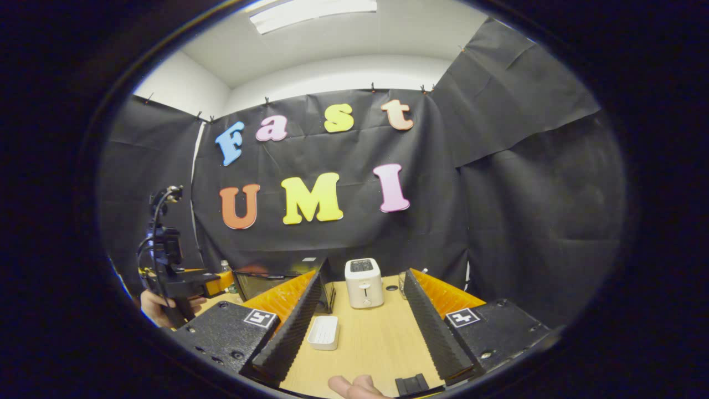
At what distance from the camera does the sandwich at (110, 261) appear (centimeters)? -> There isn't a sandwich in this view.
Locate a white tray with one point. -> (323, 332)
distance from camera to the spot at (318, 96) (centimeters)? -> The camera is separated from the spot at (318, 96) by 107.4 cm.
